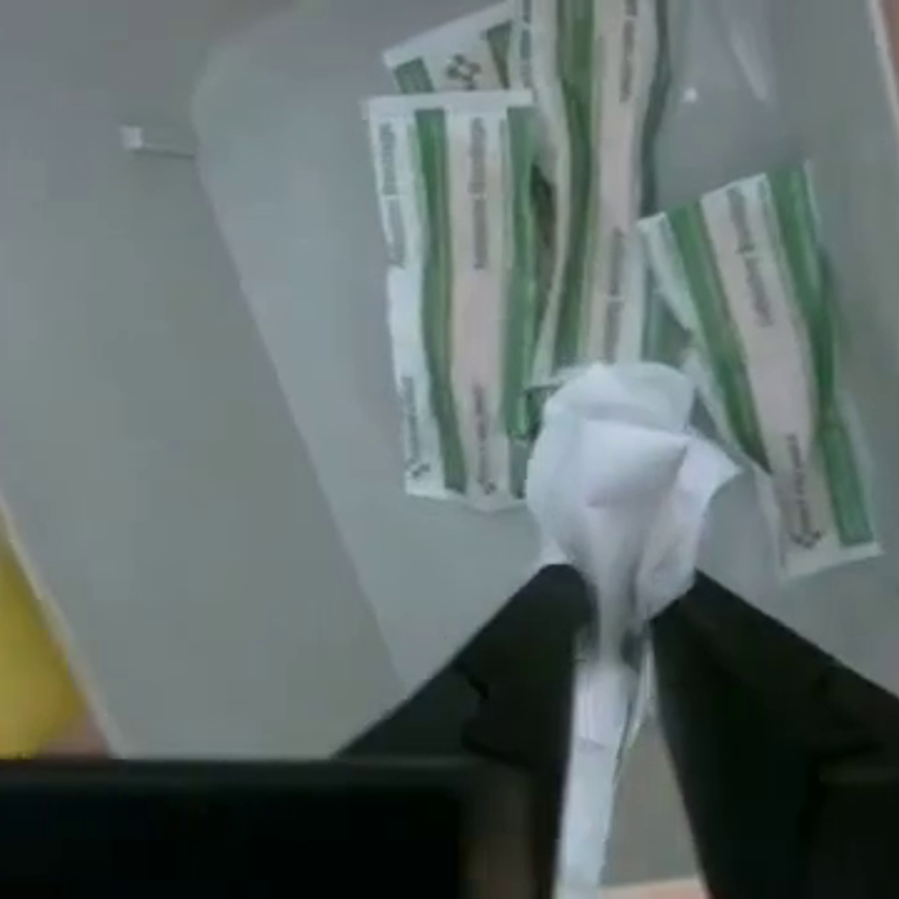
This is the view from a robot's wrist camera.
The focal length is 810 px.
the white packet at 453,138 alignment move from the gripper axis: 0.027 m to the left, then 0.058 m up.
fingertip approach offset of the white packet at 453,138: 0.081 m.
